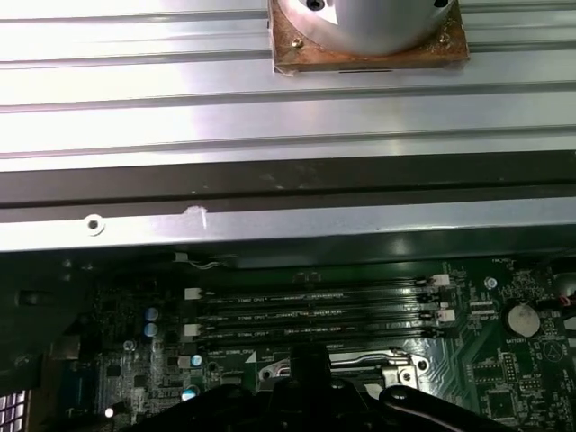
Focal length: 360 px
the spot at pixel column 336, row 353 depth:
8.5 in
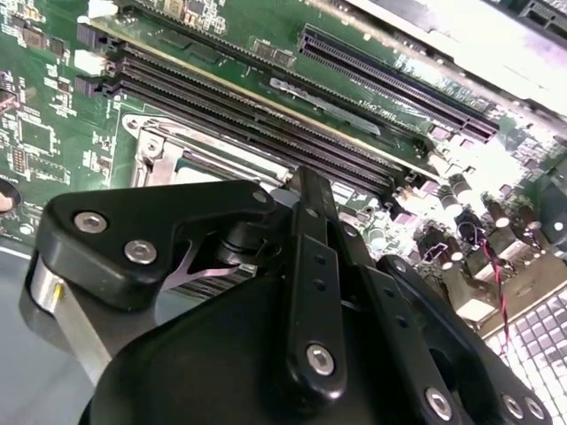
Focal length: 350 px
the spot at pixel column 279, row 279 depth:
3.6 in
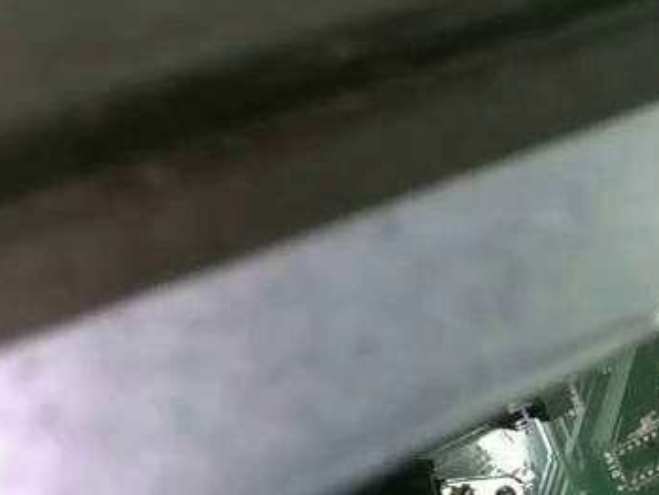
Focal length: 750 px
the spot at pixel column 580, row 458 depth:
7.2 in
